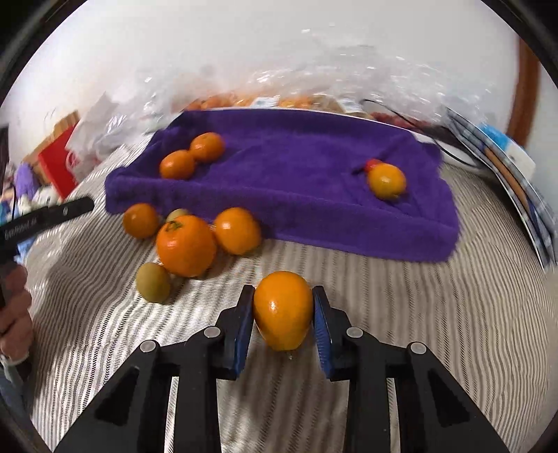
Prompt: Work out how far the larger orange at (186, 245) is from the camera's viewpoint. Report lengths in cm.
Response: 12.2 centimetres

Prompt: Looking at this photo, would you say the oval orange fruit at (283, 315) is nearer to the camera than the striped bed at (419, 314)? Return a boolean.
Response: True

Prompt: From the camera's point of view, is pixel (400, 269) more than 30 centimetres away? Return a boolean.
Response: False

Prompt: Work out whether pixel (224, 367) or the purple towel at (296, 167) is the more distant one.
Response: The purple towel at (296, 167)

Prompt: Find the distance between pixel (351, 216) and the camera. Report lengths in cm.
Response: 13.4 centimetres

Prompt: Estimate the camera's range to pixel (225, 298). Report lengths in cm.
Response: 13.1 centimetres

Prompt: From where this photo was taken, how far away is pixel (148, 303), in cm?
Response: 12.7 centimetres

Prompt: Pixel (105, 278) — depth, in cm?
Response: 13.7 centimetres

